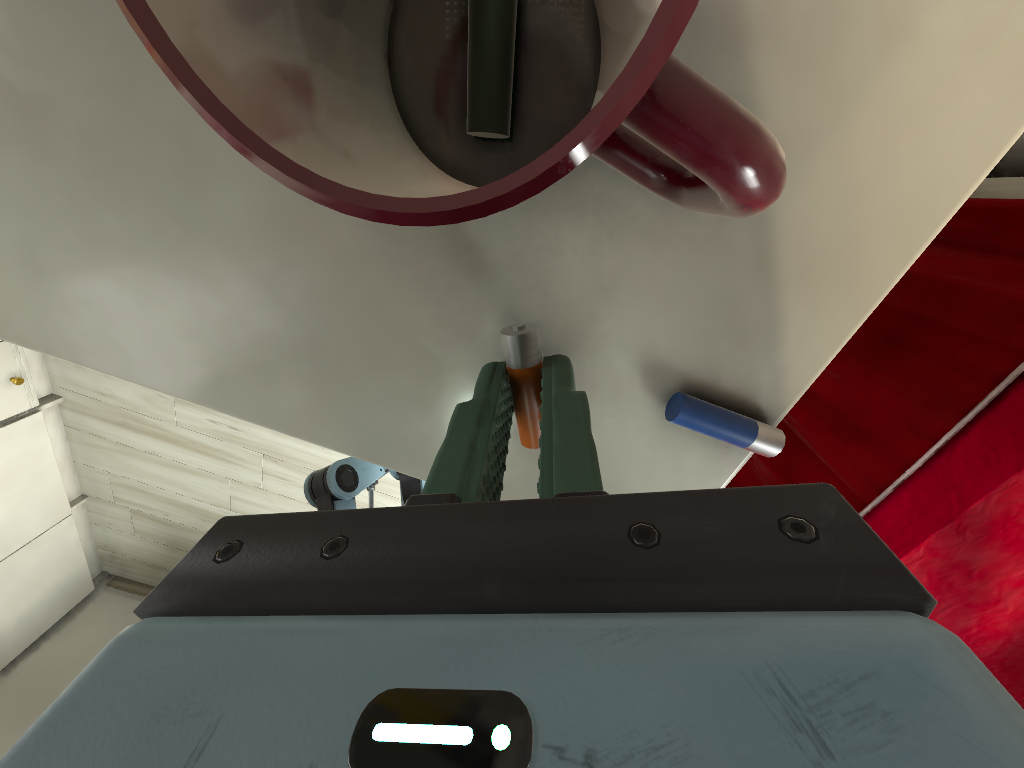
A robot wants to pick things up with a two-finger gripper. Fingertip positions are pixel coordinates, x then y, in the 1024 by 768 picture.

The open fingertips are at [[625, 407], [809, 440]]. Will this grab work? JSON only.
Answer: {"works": true}

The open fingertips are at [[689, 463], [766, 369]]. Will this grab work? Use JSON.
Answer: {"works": true}

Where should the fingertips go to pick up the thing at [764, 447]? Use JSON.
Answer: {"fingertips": [[700, 448], [743, 385]]}

